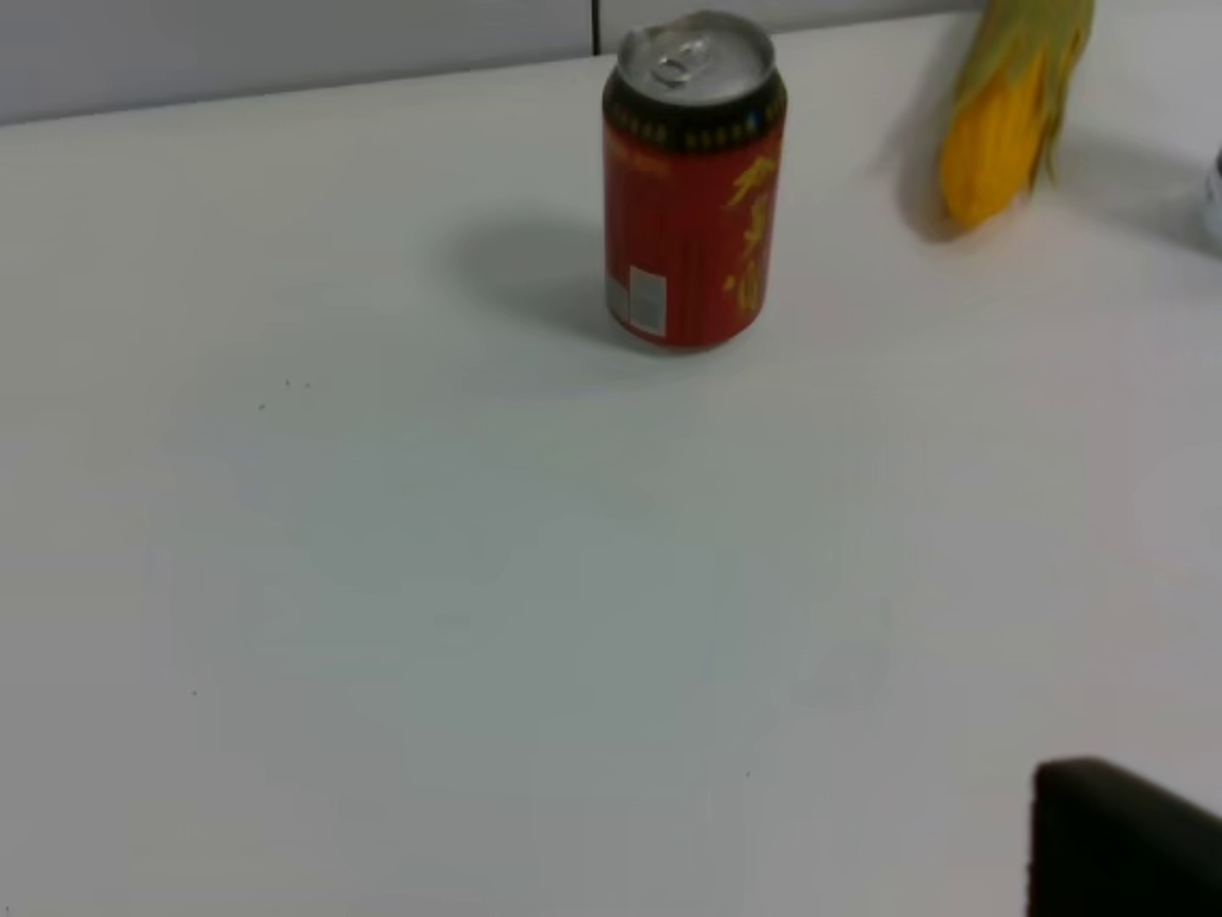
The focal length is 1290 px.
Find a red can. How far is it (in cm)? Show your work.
Location: (691, 182)
Endpoints: (603, 180), (778, 180)
Span in pixels = 778 - 603 = 175 px
Real span ≈ 6.1 cm
Distance = focal length * real span / span in pixels = 1290 * 6.1 / 175 = 45.0 cm
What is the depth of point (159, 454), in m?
0.481
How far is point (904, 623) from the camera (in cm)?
42.3
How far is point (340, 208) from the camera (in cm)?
56.8
